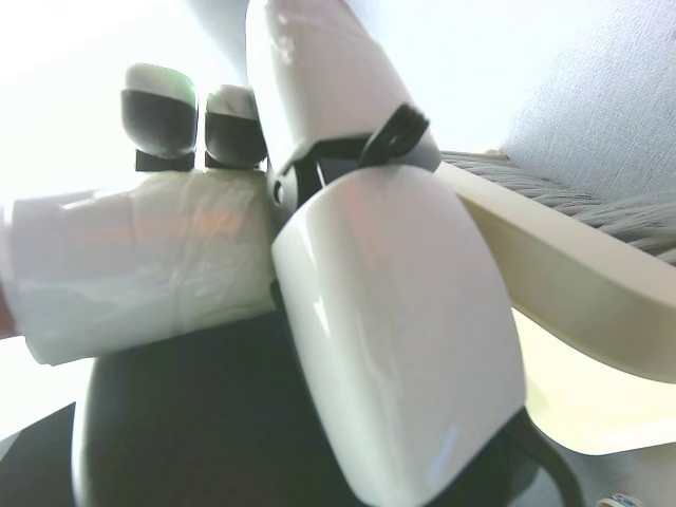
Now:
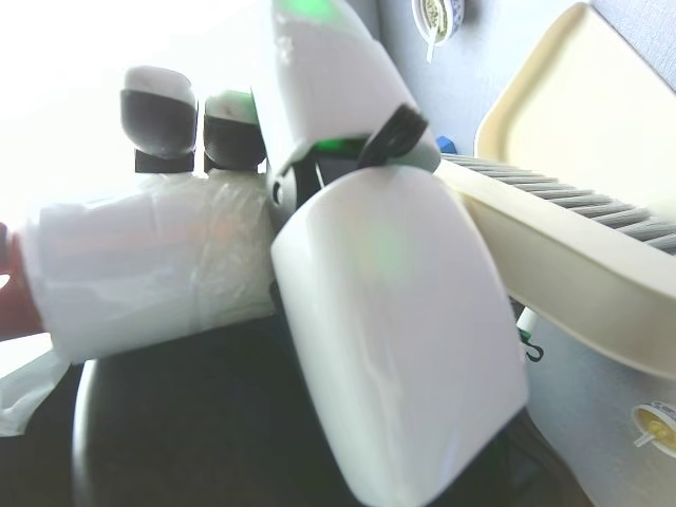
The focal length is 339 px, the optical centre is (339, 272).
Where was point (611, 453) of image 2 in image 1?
out of view
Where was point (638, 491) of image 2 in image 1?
out of view
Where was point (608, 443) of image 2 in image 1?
out of view
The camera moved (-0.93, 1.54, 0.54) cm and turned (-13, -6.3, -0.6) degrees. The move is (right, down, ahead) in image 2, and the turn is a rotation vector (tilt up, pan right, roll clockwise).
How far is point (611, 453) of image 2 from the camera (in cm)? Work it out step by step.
In image 1: out of view, so can't triangulate
Depth ≈ 35.1 cm
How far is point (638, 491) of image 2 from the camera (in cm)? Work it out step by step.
In image 1: out of view, so can't triangulate
Depth ≈ 33.9 cm
